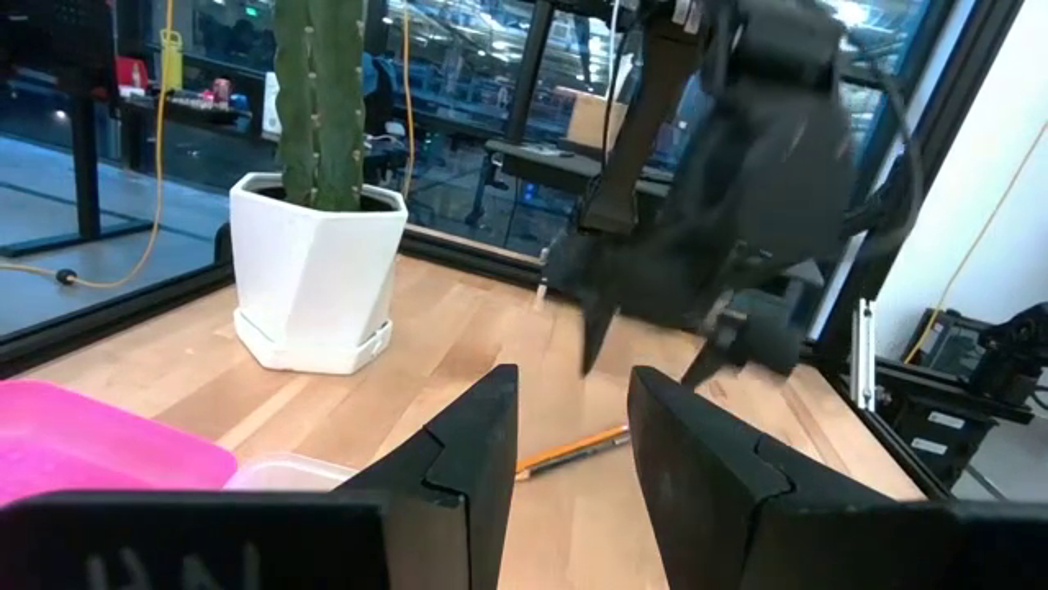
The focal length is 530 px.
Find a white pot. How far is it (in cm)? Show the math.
Location: (315, 256)
Opposite edges: (235, 267), (392, 282)
Size in the image = √((392 - 235)² + (282 - 267)²) = 158 px
True size ≈ 12.0 cm
Distance = focal length × true size / size in the image = 530 × 12.0 / 158 = 40.3 cm
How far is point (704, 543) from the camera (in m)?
0.07
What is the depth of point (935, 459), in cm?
75.8
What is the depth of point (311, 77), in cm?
38.1
